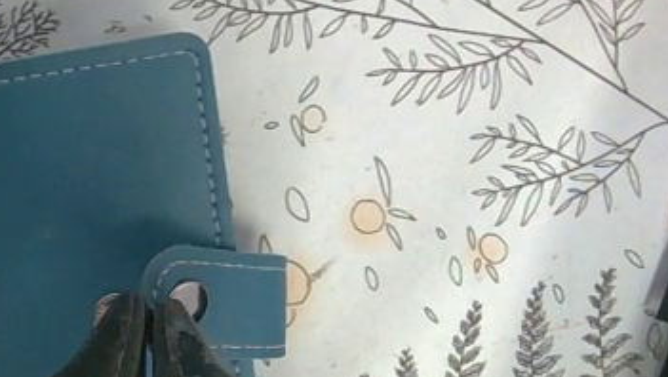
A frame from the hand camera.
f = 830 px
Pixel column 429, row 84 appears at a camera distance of 0.200 metres.
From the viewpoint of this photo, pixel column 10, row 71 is 0.142 metres away.
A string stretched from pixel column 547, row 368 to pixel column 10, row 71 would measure 0.150 metres.
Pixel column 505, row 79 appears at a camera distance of 0.208 metres.
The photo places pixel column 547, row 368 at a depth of 0.220 metres.
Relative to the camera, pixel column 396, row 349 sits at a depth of 0.203 metres.
